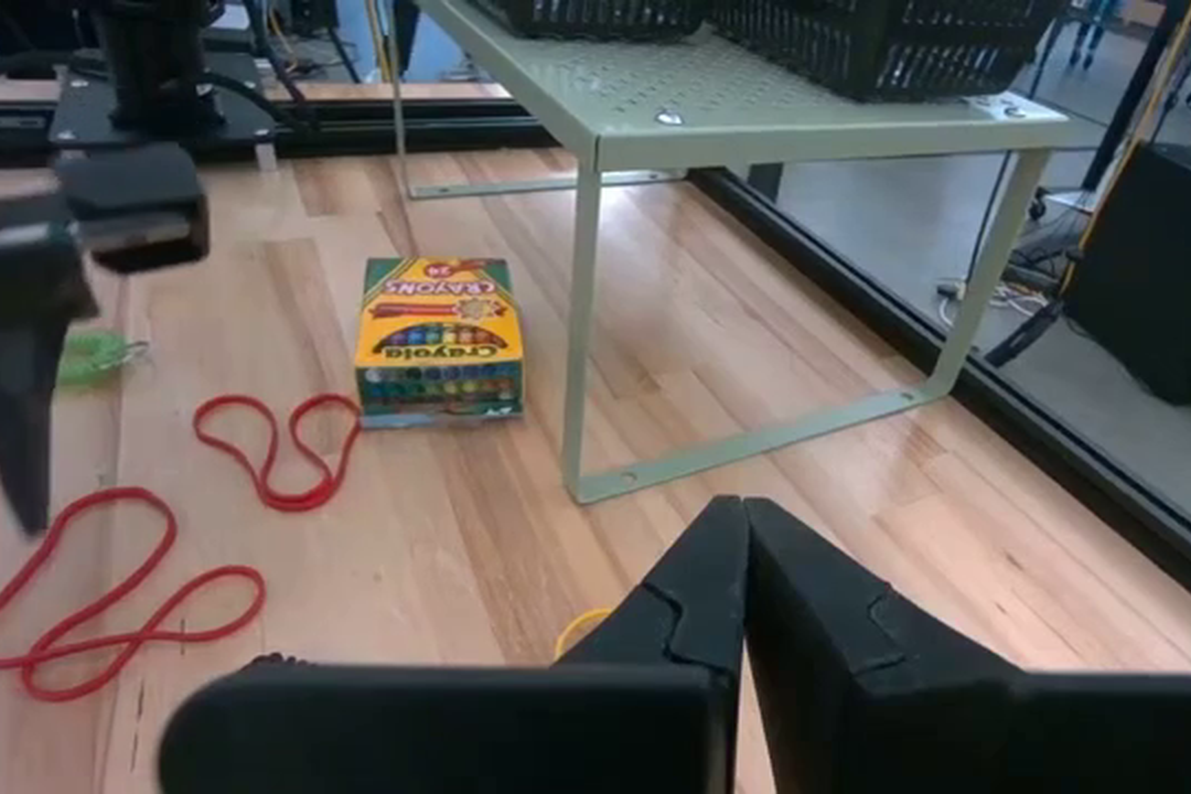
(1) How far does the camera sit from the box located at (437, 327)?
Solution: 13.4 inches
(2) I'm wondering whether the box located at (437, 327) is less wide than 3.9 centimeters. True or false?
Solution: False
